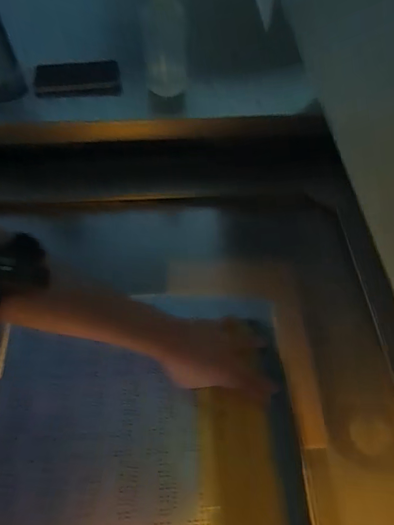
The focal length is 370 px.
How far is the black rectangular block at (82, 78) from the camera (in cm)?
70.7
